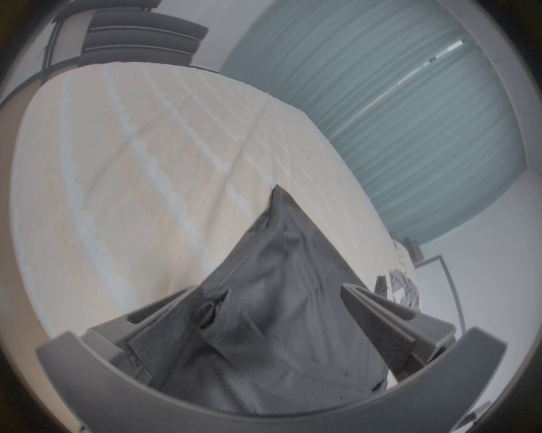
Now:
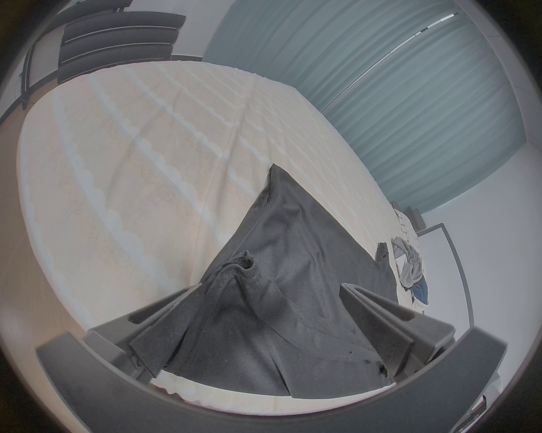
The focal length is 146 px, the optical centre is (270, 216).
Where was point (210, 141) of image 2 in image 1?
[212, 152]
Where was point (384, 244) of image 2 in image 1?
[384, 278]
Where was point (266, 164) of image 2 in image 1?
[269, 184]
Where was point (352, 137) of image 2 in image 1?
[355, 166]
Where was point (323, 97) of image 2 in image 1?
[330, 124]
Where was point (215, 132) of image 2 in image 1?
[219, 143]
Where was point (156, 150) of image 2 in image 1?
[150, 152]
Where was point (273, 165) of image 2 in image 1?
[277, 186]
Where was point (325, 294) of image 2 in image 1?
[321, 335]
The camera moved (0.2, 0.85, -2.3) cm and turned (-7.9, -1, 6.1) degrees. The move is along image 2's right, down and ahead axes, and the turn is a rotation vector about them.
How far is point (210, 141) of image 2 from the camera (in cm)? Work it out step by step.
In image 1: (212, 152)
Lens distortion: too large to triangulate
Estimated depth ≈ 19.0 cm
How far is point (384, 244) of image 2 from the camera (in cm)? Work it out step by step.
In image 1: (384, 278)
Lens distortion: too large to triangulate
Estimated depth ≈ 44.1 cm
